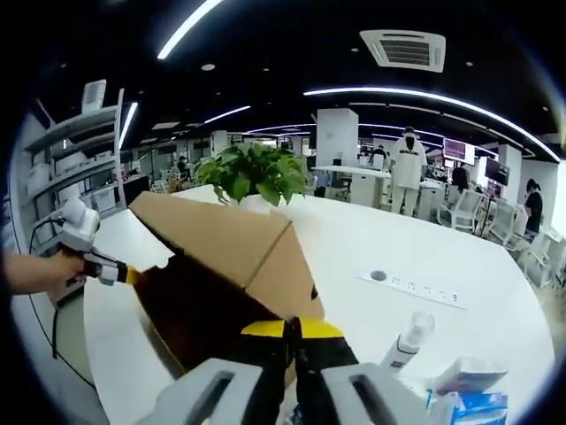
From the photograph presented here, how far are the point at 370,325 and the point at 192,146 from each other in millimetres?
7033

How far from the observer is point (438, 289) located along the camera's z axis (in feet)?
1.081

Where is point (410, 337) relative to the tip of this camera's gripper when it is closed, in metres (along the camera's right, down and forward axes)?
(0.114, 0.059, 0.015)

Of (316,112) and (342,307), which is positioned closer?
(342,307)

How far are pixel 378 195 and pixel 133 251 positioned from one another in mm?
3326

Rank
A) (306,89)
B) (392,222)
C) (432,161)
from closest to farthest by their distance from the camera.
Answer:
1. (392,222)
2. (306,89)
3. (432,161)

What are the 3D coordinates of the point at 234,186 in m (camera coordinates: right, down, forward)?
(-0.157, -0.118, 0.486)

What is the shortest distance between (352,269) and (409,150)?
8.032 ft

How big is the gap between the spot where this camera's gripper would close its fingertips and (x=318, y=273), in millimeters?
303

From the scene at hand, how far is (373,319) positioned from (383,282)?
0.120 meters

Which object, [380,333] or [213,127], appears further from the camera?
[213,127]

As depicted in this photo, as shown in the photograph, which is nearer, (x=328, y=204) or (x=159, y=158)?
(x=328, y=204)

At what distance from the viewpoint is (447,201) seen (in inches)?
74.65

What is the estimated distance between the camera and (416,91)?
235.7 centimetres

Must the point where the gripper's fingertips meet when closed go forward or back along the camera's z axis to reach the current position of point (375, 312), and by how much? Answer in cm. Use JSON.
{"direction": "forward", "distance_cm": 17.1}

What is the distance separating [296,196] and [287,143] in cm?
517.7

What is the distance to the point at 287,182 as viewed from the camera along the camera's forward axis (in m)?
0.587

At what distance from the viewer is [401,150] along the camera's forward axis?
6.907 feet

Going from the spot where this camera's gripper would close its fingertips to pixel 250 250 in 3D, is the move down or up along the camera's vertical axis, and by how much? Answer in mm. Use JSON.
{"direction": "up", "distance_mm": 46}

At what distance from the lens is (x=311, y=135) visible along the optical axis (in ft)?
17.546

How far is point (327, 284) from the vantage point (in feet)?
1.259

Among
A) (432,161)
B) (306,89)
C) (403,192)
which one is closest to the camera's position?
(403,192)

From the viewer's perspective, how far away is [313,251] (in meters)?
0.518

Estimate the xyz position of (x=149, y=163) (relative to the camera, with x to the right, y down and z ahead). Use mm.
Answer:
(-4817, -2232, 4636)

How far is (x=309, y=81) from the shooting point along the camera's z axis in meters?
3.066

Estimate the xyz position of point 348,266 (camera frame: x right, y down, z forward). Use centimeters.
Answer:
(14.2, 9.1, 44.5)

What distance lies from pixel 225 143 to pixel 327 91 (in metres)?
3.985
